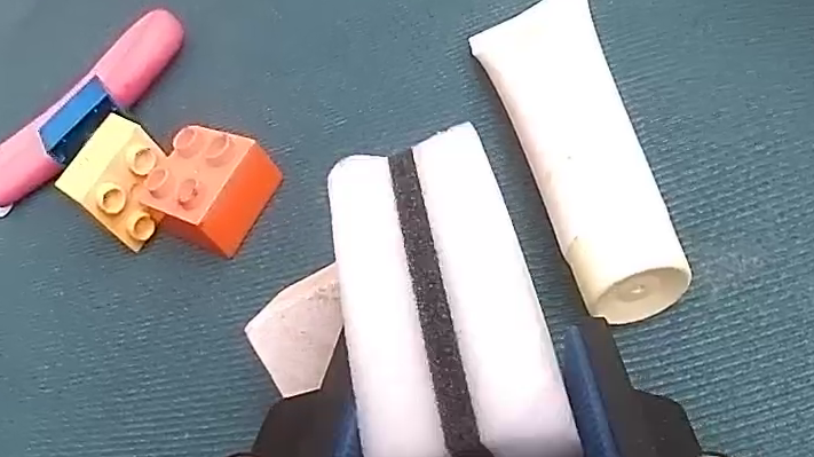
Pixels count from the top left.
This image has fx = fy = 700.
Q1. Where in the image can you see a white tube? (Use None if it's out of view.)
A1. <578, 152>

